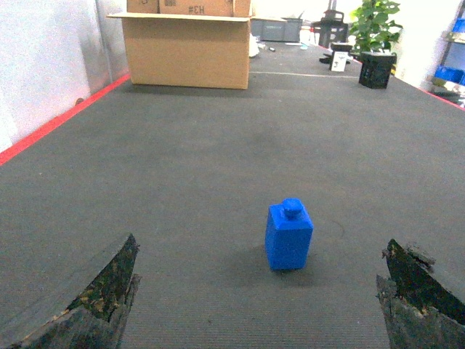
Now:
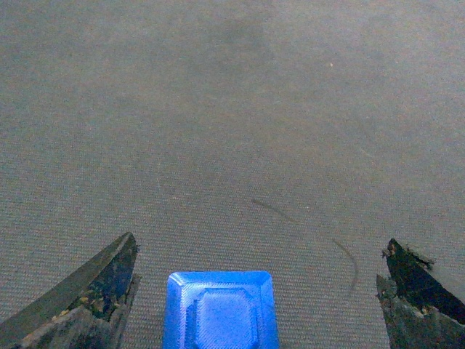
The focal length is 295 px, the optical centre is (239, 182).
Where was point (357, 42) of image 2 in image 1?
[330, 138]
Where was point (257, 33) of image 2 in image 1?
[272, 139]
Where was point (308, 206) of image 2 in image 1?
[316, 207]
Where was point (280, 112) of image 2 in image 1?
[293, 173]
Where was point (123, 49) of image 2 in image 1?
[203, 151]
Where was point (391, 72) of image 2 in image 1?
[352, 151]
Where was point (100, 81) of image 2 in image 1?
[198, 165]
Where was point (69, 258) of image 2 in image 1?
[213, 228]
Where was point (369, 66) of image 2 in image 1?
[339, 149]
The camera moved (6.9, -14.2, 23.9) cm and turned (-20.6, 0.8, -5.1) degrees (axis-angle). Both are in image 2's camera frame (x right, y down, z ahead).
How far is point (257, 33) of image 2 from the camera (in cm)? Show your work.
Match in image 1: (272, 139)
Lens distortion: small
Without the rotation = (272, 139) rotated by (20.6, -0.8, 5.1) degrees = (281, 23)
Shift in x = 281 − 257 = 24 px
Pixels from centre = 281 − 239 = 42 px
Depth = (focal length × move right − pixels from centre × move ahead) / shift = (295 × 6.9 − 42 × 23.9) / 24 = (2035.5 − 1003.8) / 24 = 1031.7 / 24 = 43.0 cm
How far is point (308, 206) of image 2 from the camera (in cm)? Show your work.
Match in image 1: (316, 207)
Lens distortion: small
Without the rotation = (316, 207) rotated by (20.6, -0.8, 5.1) degrees = (316, 106)
Shift in y = 106 − 206 = -100 px
Pixels from centre = 106 − 182 = -76 px
Depth = (focal length × move down − pixels from centre × move ahead) / shift = (295 × (-14.2) − (-76) × 23.9) / (-100) = (-4189 − (-1816.4)) / (-100) = -2372.6 / (-100) = 23.7 cm
